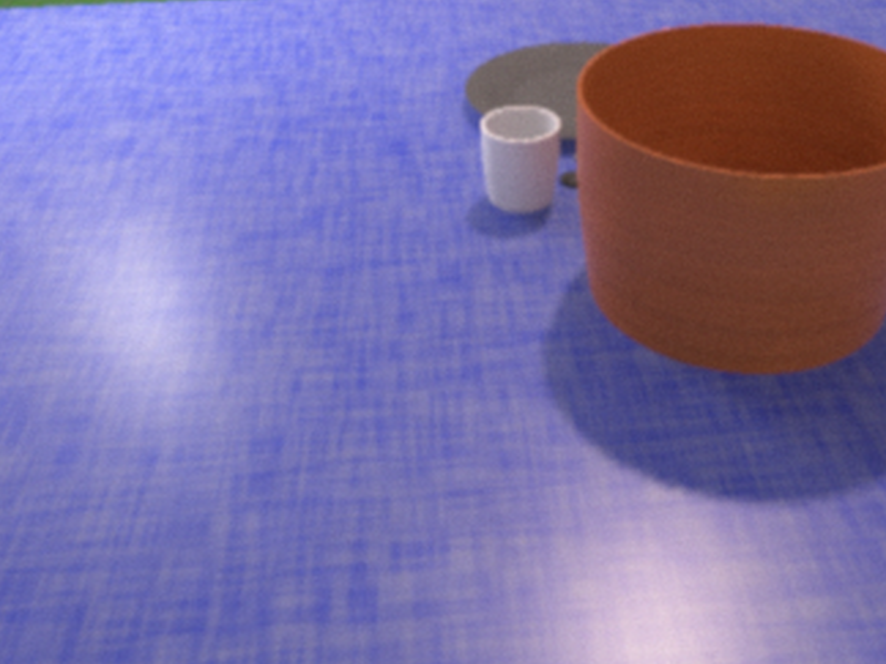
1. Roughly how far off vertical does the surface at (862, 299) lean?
Roughly 6°.
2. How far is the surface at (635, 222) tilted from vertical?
Roughly 3°.
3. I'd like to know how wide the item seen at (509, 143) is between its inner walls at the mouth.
Roughly 5.4 centimetres.
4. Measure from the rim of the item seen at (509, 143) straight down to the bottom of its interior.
Roughly 6.0 centimetres.
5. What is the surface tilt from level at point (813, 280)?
Roughly 86°.
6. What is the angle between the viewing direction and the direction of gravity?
Roughly 52°.
